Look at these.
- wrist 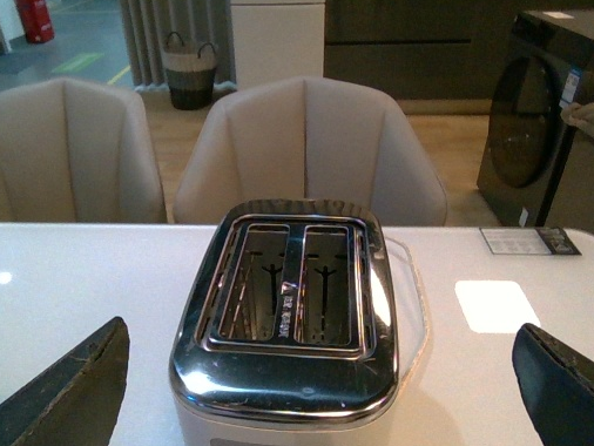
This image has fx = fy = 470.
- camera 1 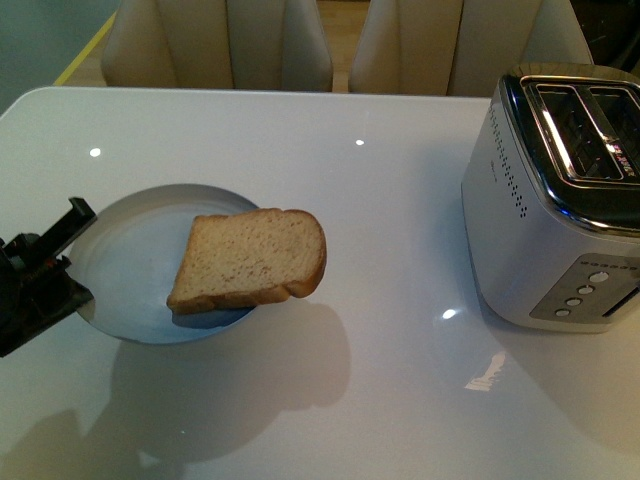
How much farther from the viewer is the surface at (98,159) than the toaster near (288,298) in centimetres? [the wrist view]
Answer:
59.7
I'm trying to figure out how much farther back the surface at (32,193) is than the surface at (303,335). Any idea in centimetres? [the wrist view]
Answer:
63.7
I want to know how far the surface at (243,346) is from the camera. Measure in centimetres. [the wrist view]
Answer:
30.4
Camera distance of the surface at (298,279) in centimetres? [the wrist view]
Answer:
36.2
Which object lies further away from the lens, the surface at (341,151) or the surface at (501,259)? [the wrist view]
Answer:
surface at (341,151)
